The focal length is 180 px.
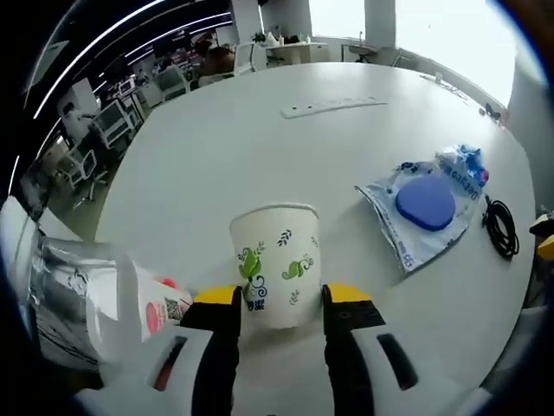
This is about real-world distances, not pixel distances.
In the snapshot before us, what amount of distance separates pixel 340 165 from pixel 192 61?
9.896ft

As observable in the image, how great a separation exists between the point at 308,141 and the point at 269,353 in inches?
10.89

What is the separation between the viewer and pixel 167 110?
0.531 m

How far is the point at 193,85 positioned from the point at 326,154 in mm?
2441

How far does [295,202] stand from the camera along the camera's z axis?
20.4 centimetres

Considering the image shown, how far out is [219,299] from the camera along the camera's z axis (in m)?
0.089

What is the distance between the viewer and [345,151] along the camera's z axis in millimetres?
250

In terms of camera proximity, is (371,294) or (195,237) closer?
(371,294)

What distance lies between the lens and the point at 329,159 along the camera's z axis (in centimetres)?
24.1

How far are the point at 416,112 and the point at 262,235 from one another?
0.512m

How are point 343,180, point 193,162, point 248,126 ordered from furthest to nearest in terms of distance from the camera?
point 248,126
point 193,162
point 343,180

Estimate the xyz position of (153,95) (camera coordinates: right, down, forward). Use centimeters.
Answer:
(-333.0, -285.1, 316.8)

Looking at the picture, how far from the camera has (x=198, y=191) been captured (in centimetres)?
23.3

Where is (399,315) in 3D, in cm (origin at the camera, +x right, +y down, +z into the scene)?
(10.5, 9.7, 11.7)

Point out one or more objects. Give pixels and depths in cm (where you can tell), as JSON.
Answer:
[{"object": "bottle", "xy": [95, 295]}, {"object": "paper cup", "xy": [277, 264], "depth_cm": 10.0}]

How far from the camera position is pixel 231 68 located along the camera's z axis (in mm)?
1592

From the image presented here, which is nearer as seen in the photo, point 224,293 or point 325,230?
point 224,293

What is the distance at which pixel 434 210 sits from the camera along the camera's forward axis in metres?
0.162
